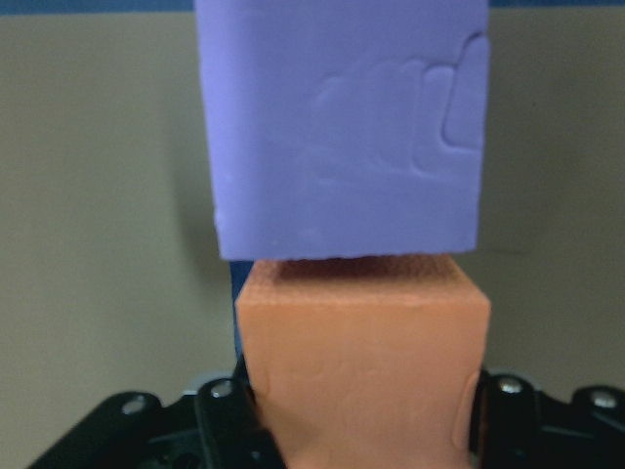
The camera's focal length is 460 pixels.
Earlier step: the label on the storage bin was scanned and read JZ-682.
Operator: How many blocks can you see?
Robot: Two
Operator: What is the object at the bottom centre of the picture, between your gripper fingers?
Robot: An orange block
Operator: Depth estimate for the purple block @ x=347, y=137, please. (Unit: cm) Reply in plain English.
Robot: It's 9.6 centimeters away.
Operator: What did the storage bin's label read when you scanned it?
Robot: JZ-682
Operator: Say the depth of the orange block @ x=361, y=362. (Unit: cm) Reply in plain English.
Robot: The camera is 10.9 centimeters from the orange block @ x=361, y=362.
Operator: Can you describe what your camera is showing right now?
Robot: An orange block sits between my black gripper fingers, with a purple block just beyond it above a greyish-beige surface with some blue showing.
